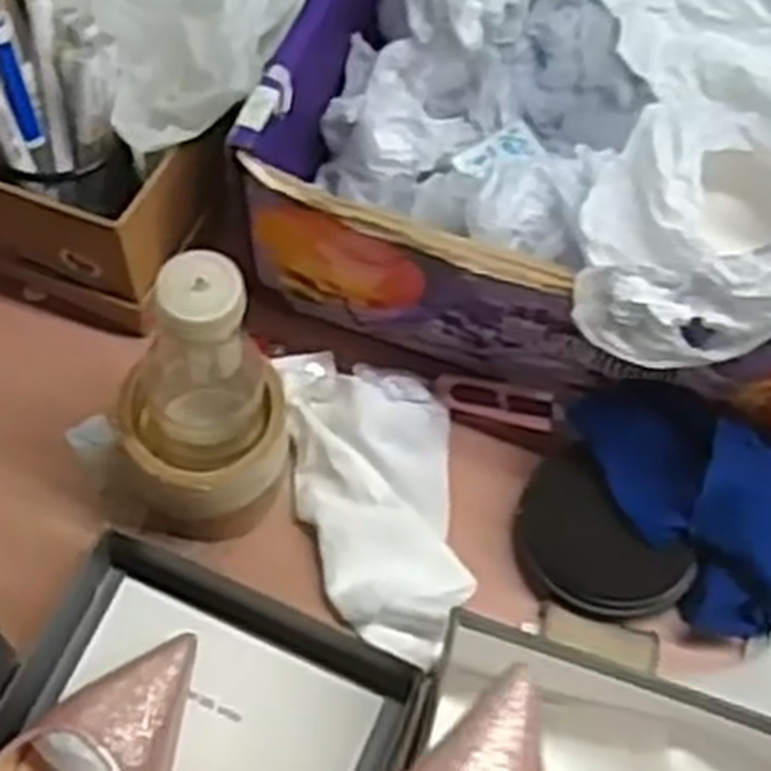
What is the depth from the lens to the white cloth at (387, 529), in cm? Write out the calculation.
Opposite edges: (363, 365), (412, 664)
Physical size parallel to the image plane ≈ 16.6 cm
Size in the image = √((412 − 363)² + (664 − 365)²) = 303 px
Focal length ≈ 1210 px
Depth = focal length × physical size / size in the image = 1210 × 16.6 / 303 = 66.3 cm
